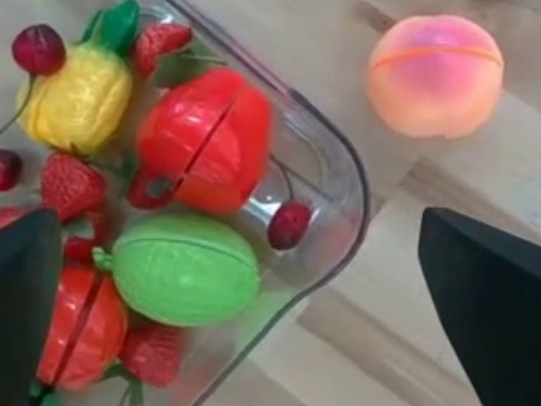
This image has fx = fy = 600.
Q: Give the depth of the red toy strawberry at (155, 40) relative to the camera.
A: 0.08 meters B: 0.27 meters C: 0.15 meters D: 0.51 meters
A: B
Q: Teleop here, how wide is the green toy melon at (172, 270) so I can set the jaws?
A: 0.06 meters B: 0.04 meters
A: A
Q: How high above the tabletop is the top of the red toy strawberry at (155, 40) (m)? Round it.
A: 0.03 meters
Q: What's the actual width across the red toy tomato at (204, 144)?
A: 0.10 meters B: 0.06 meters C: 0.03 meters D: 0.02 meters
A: B
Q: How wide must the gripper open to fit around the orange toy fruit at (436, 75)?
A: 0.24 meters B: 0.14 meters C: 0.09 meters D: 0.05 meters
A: D
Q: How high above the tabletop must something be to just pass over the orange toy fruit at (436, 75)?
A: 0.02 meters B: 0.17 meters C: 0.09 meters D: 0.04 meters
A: D
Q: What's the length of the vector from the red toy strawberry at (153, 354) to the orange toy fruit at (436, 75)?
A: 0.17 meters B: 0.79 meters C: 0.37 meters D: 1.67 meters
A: A
